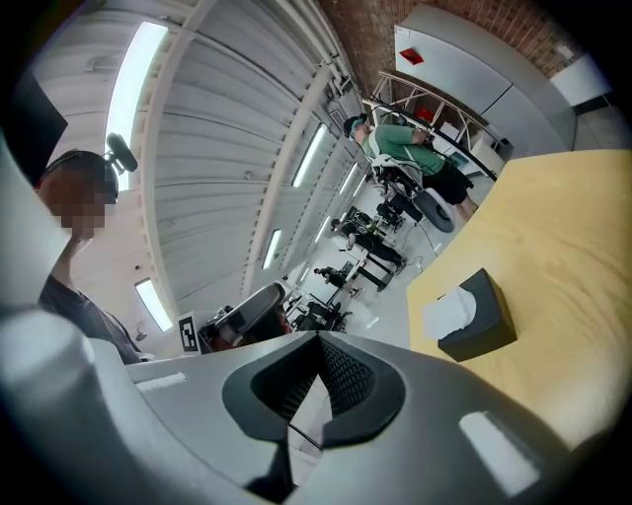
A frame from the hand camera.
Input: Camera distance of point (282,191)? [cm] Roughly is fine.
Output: ~294 centimetres
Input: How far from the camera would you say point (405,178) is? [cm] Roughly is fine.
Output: ~107 centimetres
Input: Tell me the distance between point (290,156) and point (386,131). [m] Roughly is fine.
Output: ~1.77 metres
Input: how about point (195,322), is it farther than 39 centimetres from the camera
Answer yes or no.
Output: No
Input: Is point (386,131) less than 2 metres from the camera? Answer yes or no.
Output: Yes
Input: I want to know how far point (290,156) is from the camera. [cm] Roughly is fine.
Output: ~223 centimetres
